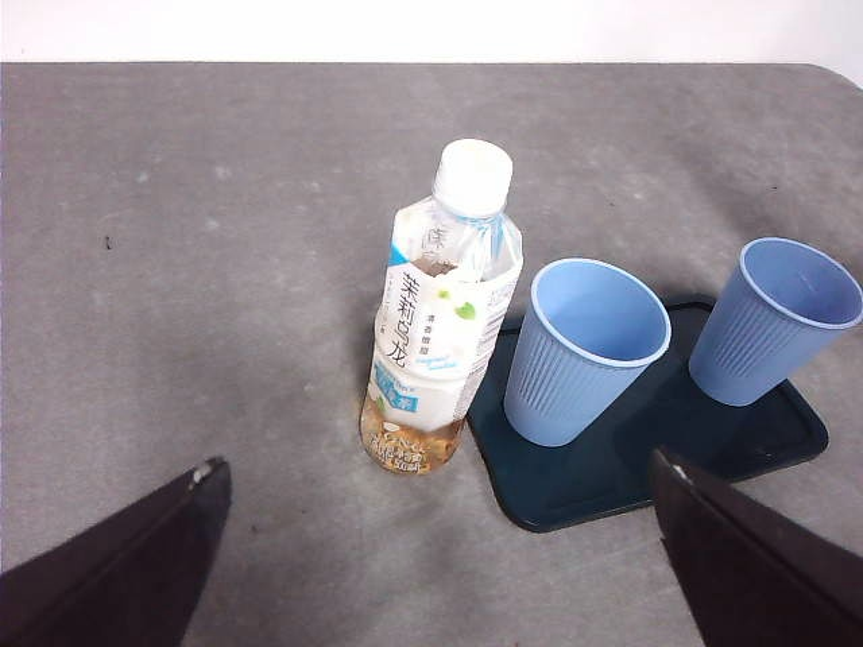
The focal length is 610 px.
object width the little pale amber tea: 59 millimetres.
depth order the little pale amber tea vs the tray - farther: The tray.
